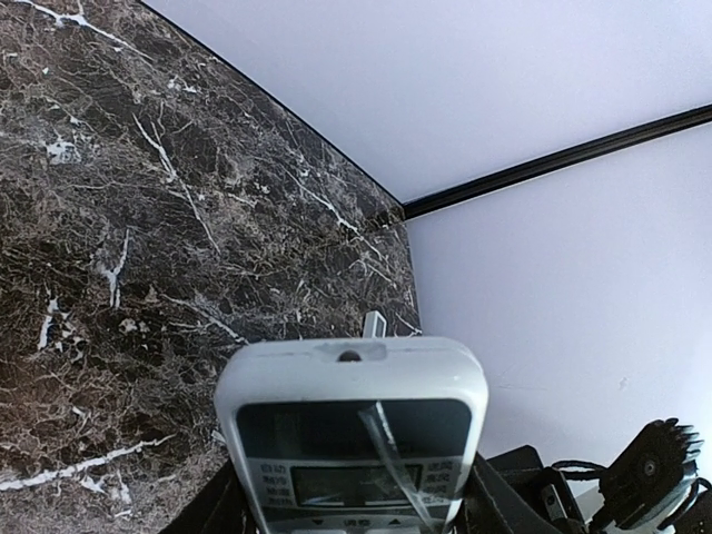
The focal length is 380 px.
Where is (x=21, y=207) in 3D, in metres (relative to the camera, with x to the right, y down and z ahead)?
(-0.242, -0.045, 0.210)

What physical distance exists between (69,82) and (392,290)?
0.60m

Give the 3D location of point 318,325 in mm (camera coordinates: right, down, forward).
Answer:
(-36, 73, 489)

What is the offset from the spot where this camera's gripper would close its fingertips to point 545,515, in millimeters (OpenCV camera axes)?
(108, 83, 69)

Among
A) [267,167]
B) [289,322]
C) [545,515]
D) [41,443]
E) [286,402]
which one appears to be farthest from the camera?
[267,167]

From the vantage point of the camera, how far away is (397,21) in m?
0.46

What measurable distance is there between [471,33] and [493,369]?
635mm

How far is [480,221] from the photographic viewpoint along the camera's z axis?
853 millimetres

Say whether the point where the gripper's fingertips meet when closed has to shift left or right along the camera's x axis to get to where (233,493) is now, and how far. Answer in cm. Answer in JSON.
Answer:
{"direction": "left", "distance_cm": 2.7}

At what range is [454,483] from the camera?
72 millimetres

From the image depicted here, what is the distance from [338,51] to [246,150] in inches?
8.27

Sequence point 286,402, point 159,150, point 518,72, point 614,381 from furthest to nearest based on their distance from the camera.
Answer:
point 614,381 > point 518,72 > point 159,150 > point 286,402

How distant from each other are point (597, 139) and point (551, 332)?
45.0cm

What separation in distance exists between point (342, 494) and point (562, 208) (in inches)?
33.31

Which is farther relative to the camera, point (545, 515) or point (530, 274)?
point (530, 274)

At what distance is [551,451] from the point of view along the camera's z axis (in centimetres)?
62.5

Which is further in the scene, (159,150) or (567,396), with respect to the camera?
(567,396)

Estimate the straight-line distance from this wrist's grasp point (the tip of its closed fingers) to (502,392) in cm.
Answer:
73.2

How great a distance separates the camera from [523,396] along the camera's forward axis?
2.270 ft

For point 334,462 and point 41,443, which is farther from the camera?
point 41,443

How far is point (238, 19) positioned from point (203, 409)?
474 millimetres

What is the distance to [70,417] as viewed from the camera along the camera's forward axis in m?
0.21

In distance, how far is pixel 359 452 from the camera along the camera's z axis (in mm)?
67

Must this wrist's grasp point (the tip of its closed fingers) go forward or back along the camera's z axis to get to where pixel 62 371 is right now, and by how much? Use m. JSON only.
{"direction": "forward", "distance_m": 0.122}

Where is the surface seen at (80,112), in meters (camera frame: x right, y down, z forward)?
(-0.238, -0.139, 0.265)

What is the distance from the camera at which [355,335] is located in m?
0.56

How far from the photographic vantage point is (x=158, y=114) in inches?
13.58
